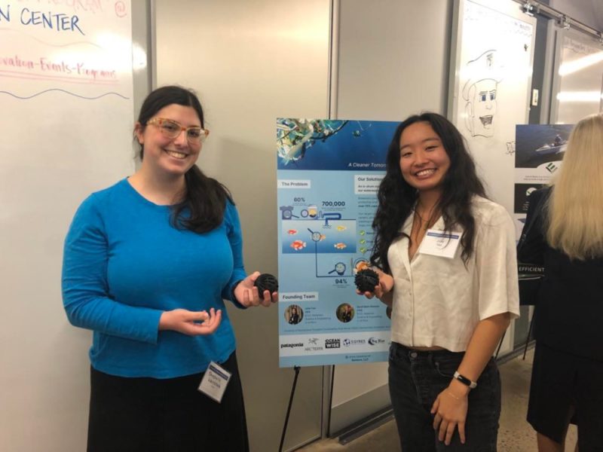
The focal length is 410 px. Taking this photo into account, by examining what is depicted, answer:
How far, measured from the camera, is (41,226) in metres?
1.42

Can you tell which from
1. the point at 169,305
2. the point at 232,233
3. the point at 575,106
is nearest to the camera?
the point at 169,305

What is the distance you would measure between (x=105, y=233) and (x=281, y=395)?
143 centimetres

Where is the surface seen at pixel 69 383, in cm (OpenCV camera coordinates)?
(-86, 58, 152)

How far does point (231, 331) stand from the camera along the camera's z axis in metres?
1.37

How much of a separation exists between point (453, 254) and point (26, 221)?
4.58ft

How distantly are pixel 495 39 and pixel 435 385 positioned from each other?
2644 millimetres

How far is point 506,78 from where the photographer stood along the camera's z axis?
303cm

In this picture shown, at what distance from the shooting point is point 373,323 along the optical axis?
6.03 ft

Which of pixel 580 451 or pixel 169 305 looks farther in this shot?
pixel 580 451

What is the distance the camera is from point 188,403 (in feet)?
4.00

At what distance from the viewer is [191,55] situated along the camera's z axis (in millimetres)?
1694

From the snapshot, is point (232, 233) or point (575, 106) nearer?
point (232, 233)

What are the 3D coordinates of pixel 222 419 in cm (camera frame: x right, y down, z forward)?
(-25, 62, 130)

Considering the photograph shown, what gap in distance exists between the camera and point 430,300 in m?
1.23

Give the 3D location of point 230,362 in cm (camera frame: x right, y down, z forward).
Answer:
(-23, 45, 133)

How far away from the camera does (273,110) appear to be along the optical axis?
1945mm

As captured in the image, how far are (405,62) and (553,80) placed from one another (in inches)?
75.1

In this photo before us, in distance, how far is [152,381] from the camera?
45.8 inches

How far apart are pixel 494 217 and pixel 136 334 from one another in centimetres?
104

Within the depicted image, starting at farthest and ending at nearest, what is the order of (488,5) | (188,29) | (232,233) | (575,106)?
(575,106), (488,5), (188,29), (232,233)

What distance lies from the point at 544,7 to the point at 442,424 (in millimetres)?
3382

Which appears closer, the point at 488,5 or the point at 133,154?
the point at 133,154
